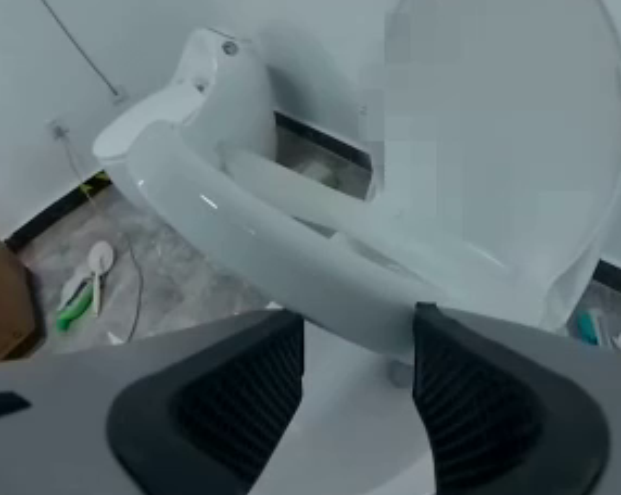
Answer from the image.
Which is the closer of the two, the spot at (x=268, y=420) or the spot at (x=68, y=294)? Format: JSON
Answer:
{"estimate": "spot at (x=268, y=420)"}
Okay, the spot at (x=565, y=127) versus the spot at (x=452, y=150): which one's closer to the camera? Format: JSON
Answer:
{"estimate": "spot at (x=565, y=127)"}
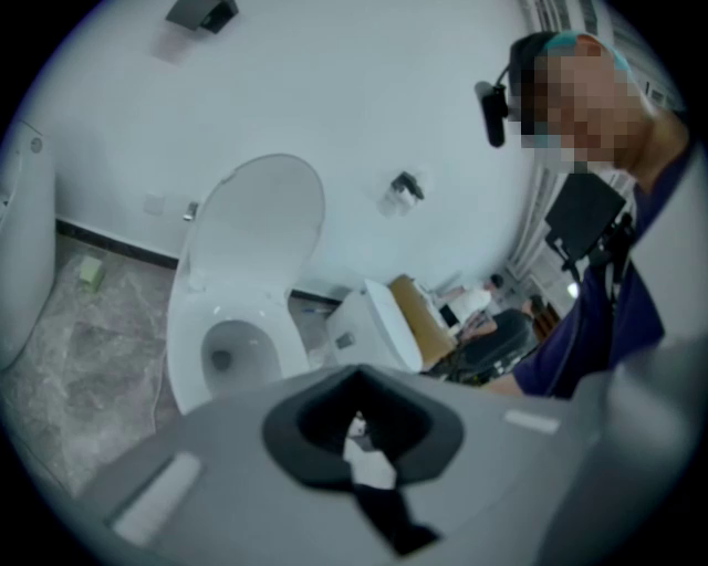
Which is the closer of the two, the spot at (x=316, y=342) or the spot at (x=345, y=293)? Format: JSON
Answer:
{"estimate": "spot at (x=316, y=342)"}
Okay, the spot at (x=455, y=315) versus the spot at (x=302, y=130): which one's closer to the camera? Format: JSON
Answer:
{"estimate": "spot at (x=302, y=130)"}
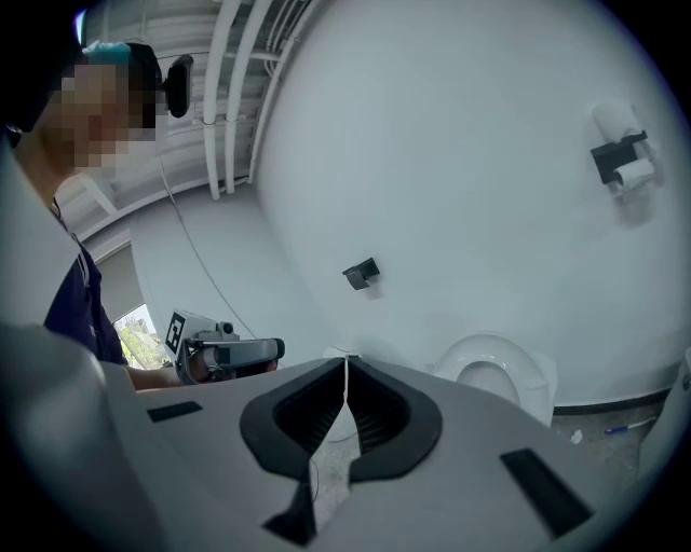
Which is the closer of the two, the spot at (x=324, y=337) or the spot at (x=421, y=297)? Format: JSON
Answer:
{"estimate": "spot at (x=421, y=297)"}
Okay, the spot at (x=433, y=358) versus the spot at (x=231, y=297): which one's closer to the camera? Format: JSON
Answer:
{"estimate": "spot at (x=433, y=358)"}
